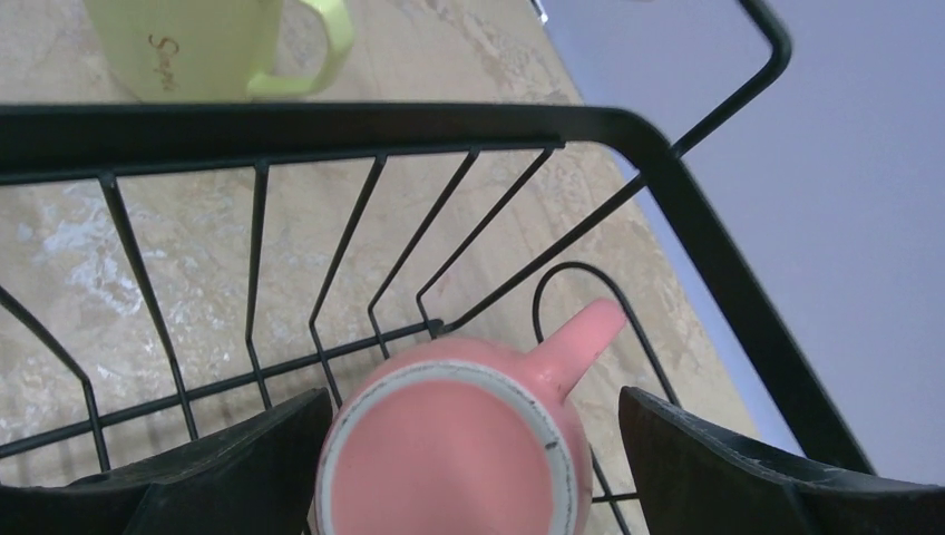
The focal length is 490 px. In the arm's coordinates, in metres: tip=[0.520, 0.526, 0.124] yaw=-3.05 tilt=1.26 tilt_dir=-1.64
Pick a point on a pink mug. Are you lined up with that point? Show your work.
Pink mug: at (457, 451)
Spot straight below the gripper: (473, 392)
Error right in the image: about -0.019 m
Error up in the image: about -0.022 m
Image right, in the arm's axes = (cos(yaw), sin(yaw)) = (cos(-3.05), sin(-3.05)) = (-0.996, -0.091)
Image up, in the arm's axes = (-sin(yaw), cos(yaw)) = (0.091, -0.996)
Move = error right * image right + error up * image up = -0.019 * (-0.996, -0.091) + (-0.022) * (0.091, -0.996) = (0.017, 0.024) m
Goal = tip + move = (0.520, 0.526) + (0.017, 0.024) = (0.537, 0.550) m
Length of the move = sqrt(0.017^2 + 0.024^2) = 0.029 m
Lined up (within 0.02 m)? 0.029 >= 0.02, so no
